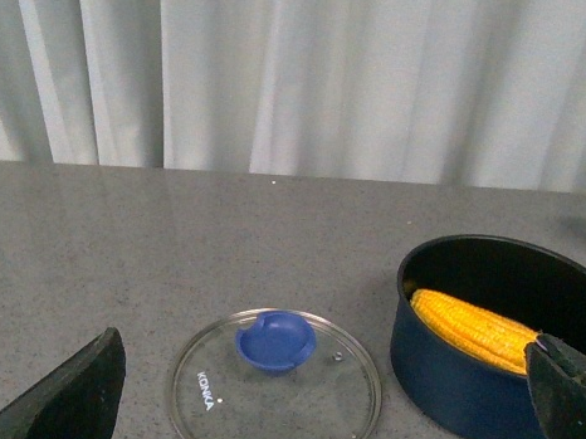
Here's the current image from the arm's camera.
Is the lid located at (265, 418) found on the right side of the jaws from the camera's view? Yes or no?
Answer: no
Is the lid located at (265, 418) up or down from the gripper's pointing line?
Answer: In the gripper's own frame, pointing straight at the lid located at (265, 418) requires the gripper to move down.
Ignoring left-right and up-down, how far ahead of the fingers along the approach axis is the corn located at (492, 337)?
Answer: Around 18.8 cm forward.
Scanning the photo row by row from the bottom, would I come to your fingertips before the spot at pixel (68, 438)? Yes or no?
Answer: No.
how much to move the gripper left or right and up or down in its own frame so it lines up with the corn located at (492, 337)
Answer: Move 14.1 cm to the right and 15.8 cm down.
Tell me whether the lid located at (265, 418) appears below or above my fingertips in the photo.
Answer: In the photo, the lid located at (265, 418) is below the fingertips.
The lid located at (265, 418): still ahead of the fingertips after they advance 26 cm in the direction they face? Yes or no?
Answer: no
